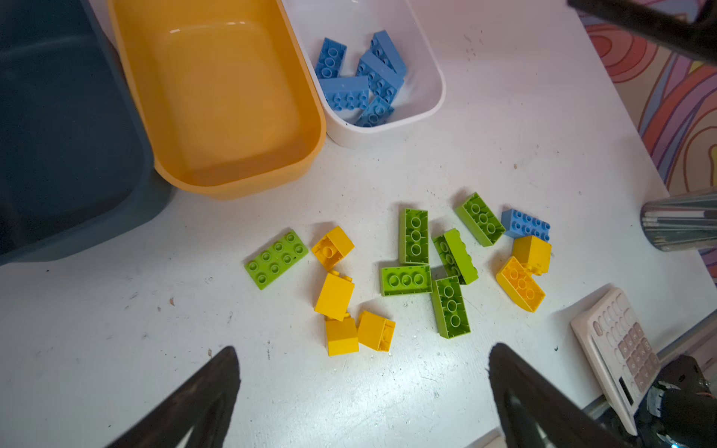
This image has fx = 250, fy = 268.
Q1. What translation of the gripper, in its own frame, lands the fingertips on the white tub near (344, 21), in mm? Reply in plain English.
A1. 18 mm to the left, 168 mm up and 401 mm forward to reach the white tub near (344, 21).

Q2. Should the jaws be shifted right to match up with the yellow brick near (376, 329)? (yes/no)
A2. Yes.

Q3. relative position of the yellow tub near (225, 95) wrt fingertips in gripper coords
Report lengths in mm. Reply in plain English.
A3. Should be 164 mm to the left, 77 mm up and 283 mm forward.

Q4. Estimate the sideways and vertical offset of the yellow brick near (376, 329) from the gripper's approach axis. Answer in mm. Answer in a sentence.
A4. To line the gripper up with the yellow brick near (376, 329) in its own frame, it should move 20 mm to the right and 134 mm down.

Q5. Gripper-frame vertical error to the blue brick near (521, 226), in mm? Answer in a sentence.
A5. In gripper coordinates, the vertical correction needed to align with the blue brick near (521, 226) is 77 mm down.

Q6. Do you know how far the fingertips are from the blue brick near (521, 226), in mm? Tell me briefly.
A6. Looks like 343 mm.

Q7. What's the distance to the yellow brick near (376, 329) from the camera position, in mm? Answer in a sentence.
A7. It's 273 mm away.

